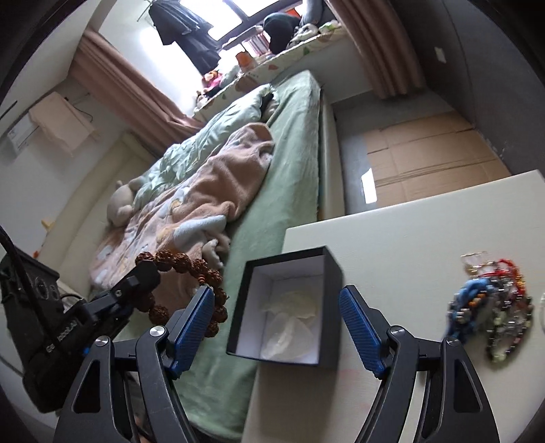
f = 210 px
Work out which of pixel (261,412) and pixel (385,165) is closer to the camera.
pixel (261,412)
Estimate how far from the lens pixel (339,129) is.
126.9 cm
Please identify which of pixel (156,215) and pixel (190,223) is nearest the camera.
pixel (190,223)
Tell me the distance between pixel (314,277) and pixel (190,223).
24.9 cm
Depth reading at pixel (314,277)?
24.7 cm
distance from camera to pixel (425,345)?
6.2 cm
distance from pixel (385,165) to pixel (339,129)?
56.7 cm
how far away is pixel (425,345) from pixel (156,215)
66.2 cm
